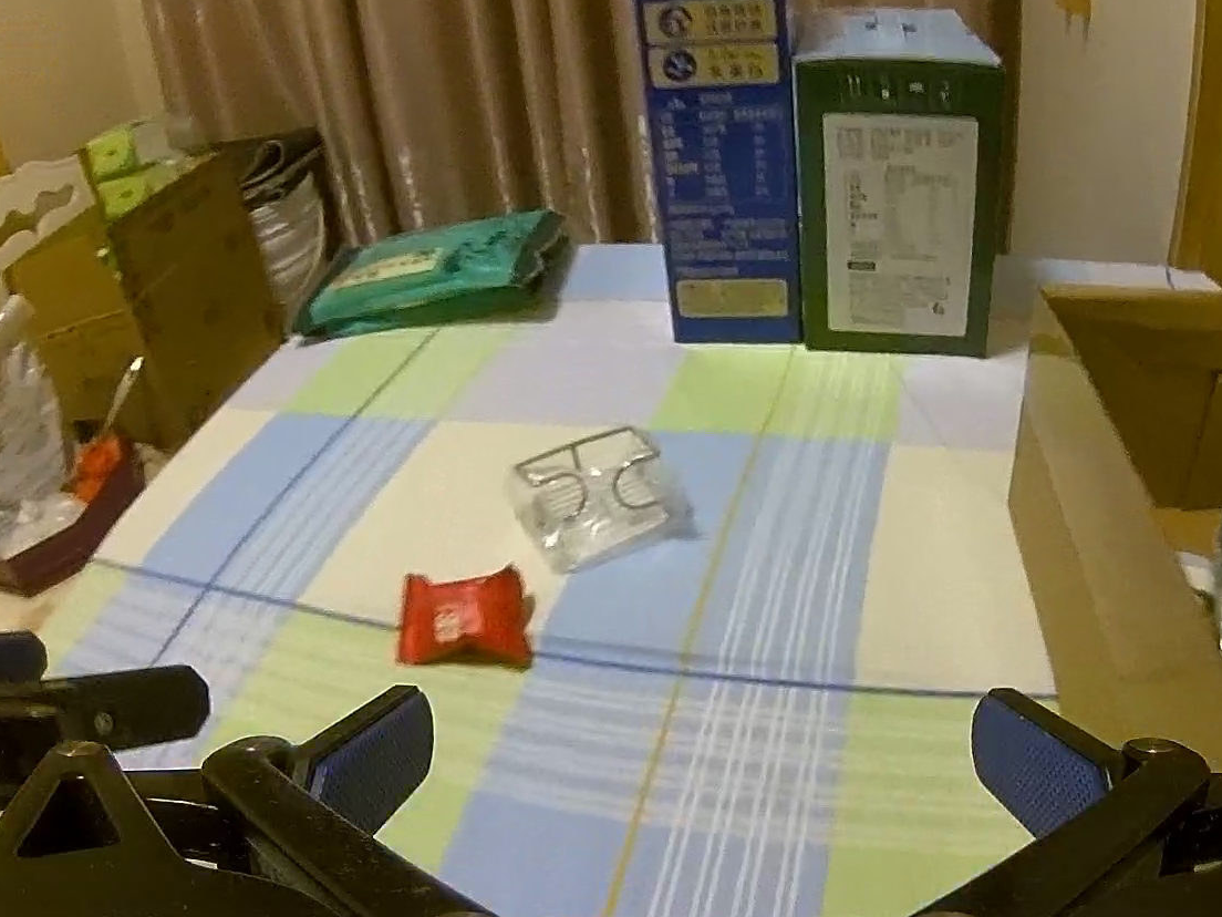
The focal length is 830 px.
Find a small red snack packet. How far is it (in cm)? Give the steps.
Position in the image: (465, 617)
Edge pixels: (464, 662), (467, 578)
Size in the image = sqrt((467 - 464)^2 + (662 - 578)^2) = 84 px
Actual size: about 3.8 cm
Distance = focal length * actual size / size in the image = 830 * 3.8 / 84 = 37.5 cm
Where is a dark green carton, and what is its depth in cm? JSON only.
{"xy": [900, 196], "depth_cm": 44.8}
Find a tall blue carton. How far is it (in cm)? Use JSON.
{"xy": [717, 141], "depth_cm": 45.5}
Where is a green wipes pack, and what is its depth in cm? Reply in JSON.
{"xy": [430, 274], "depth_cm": 58.2}
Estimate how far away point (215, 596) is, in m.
0.40
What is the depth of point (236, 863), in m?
0.07
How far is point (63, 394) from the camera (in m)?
0.95
